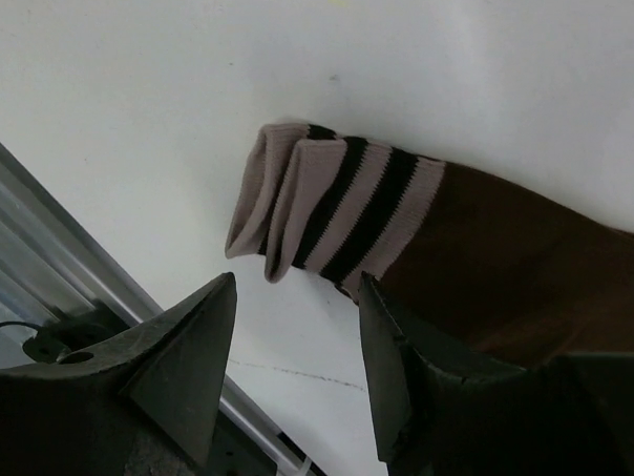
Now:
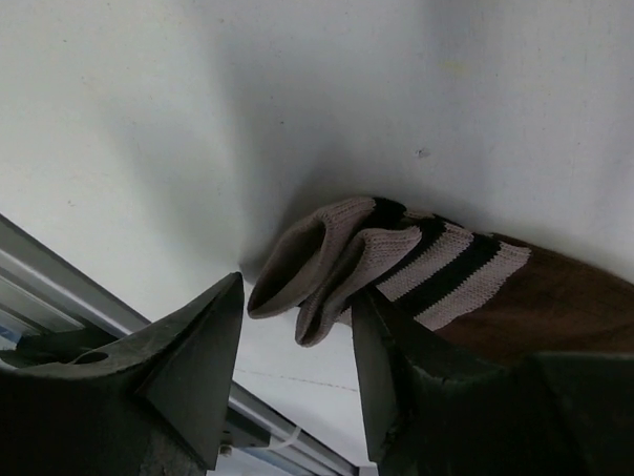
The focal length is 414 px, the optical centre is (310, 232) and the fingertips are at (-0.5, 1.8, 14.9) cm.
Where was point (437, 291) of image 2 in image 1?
[381, 217]
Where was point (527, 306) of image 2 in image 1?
[458, 221]
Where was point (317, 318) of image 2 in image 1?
[279, 248]
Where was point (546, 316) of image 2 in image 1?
[481, 235]
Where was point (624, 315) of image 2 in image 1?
[549, 228]
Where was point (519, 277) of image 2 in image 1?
[443, 192]
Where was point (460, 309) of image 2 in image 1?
[404, 235]
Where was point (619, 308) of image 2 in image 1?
[540, 218]
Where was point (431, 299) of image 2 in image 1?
[379, 227]
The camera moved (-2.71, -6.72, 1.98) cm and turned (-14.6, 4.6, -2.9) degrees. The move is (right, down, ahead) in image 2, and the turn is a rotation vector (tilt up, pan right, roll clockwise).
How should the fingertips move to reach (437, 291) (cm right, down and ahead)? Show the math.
Match in image 1: (381, 217)
Lens distortion: small
Without the rotation = (381, 217) rotated by (14.6, -4.6, 2.9) degrees = (353, 112)
Shift in y = 112 - 291 = -179 px
Pixels from centre = 112 - 232 = -120 px
Depth = (focal length * move down - pixels from centre * move ahead) / shift = (414 * (-6.72) - (-120) * 1.98) / (-179) = (-2782.08 - (-237.6)) / (-179) = -2544.48 / (-179) = 14.2 cm
Right of the camera = (x - centre x) * depth / focal length = (437 - 310) * 14.2 / 414 = 4.4 cm
Down from the camera = (y - centre y) * depth / focal length = (291 - 232) * 14.2 / 414 = 2.0 cm
From the fingertips = (right, down, depth) - fingertips = (4.4, 2.0, 14.2) - (-0.5, 1.8, 14.9) = (4.9, 0.2, -0.7) cm
Between the fingers? maybe
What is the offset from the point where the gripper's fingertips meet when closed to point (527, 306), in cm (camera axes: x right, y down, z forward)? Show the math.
Match in image 1: (458, 221)
Lens distortion: small
Without the rotation = (458, 221) rotated by (14.6, -4.6, 2.9) degrees = (429, 121)
Shift in y = 121 - 306 = -185 px
Pixels from centre = 121 - 232 = -111 px
Depth = (focal length * move down - pixels from centre * move ahead) / shift = (414 * (-6.72) - (-111) * 1.98) / (-185) = (-2782.08 - (-219.78)) / (-185) = -2562.3 / (-185) = 13.9 cm
Right of the camera = (x - centre x) * depth / focal length = (527 - 310) * 13.9 / 414 = 7.3 cm
Down from the camera = (y - centre y) * depth / focal length = (306 - 232) * 13.9 / 414 = 2.5 cm
From the fingertips = (right, down, depth) - fingertips = (7.3, 2.5, 13.9) - (-0.5, 1.8, 14.9) = (7.8, 0.7, -1.0) cm
Between the fingers? no
